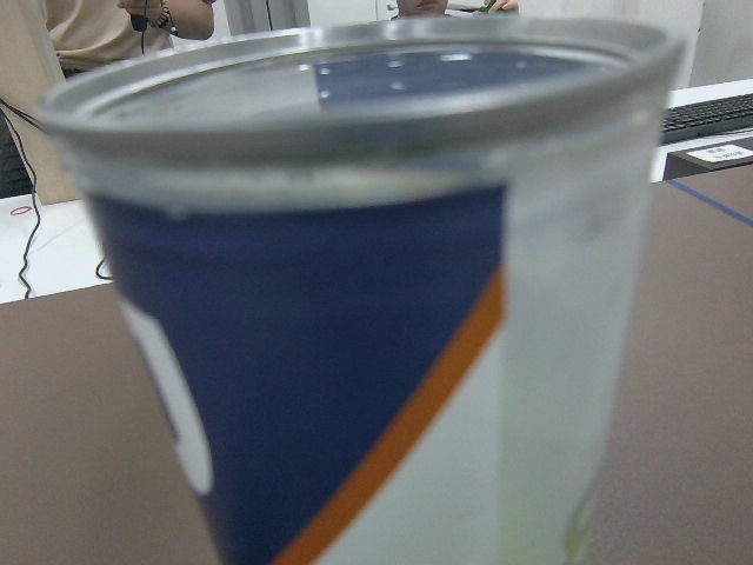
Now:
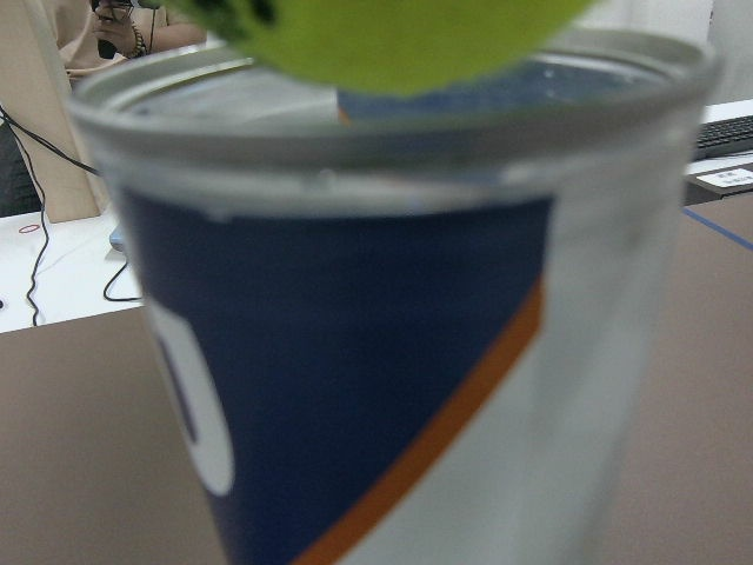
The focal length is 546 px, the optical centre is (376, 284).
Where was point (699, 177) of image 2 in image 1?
[689, 153]
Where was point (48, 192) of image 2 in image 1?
[40, 174]
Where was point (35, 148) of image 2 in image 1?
[26, 129]
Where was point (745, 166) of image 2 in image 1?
[733, 142]
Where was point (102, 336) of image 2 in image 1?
[96, 307]
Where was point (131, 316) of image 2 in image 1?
hidden
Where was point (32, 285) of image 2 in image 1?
[24, 265]
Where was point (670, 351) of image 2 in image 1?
[659, 315]
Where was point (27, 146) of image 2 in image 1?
[18, 127]
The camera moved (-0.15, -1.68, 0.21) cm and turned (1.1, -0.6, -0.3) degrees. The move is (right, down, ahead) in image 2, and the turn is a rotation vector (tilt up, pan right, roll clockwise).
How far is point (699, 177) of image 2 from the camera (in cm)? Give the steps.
Match in image 1: (689, 153)
Lens distortion: small
Without the rotation = (689, 153) rotated by (-1.1, 0.6, 0.3) degrees = (696, 165)
Parallax in y = 165 - 177 = -12 px
Pixels from centre = 165 - 284 = -119 px
Depth = (focal length * move down - pixels from centre * move ahead) / parallax = (546 * (-1.68) - (-119) * 0.21) / (-12) = (-917.28 - (-24.99)) / (-12) = -892.29 / (-12) = 74.4 cm
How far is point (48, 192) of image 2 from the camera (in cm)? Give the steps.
Match in image 1: (40, 174)
Lens distortion: small
Without the rotation = (40, 174) rotated by (-1.1, 0.6, 0.3) degrees = (50, 184)
Parallax in y = 184 - 192 = -8 px, too small to triangulate
Estimated depth: about 99.7 cm
